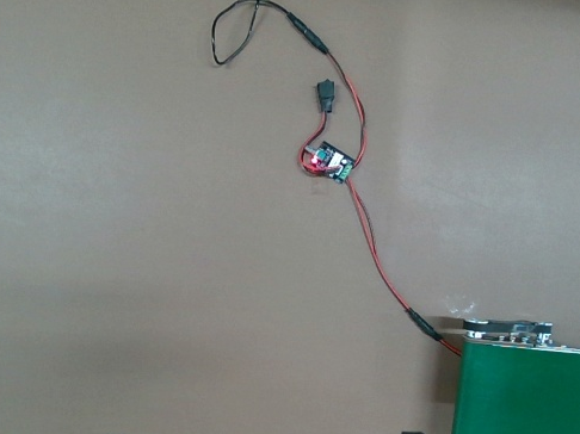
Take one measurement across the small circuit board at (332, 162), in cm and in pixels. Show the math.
Real size ~ 5.0 cm
Opposite edges: (316, 151), (349, 173)
Apparent size = sqrt((349 - 316)**2 + (173 - 151)**2) = 40 px
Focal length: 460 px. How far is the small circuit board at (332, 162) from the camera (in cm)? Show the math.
Distance = focal length * real size / apparent size = 460 * 5.0 / 40 = 57.5 cm
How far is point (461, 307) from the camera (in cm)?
61.5
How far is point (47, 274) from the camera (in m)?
0.60
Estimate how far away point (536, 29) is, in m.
0.58
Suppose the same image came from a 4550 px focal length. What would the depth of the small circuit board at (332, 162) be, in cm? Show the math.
Distance = focal length * real size / apparent size = 4550 * 5.0 / 40 = 568.8 cm
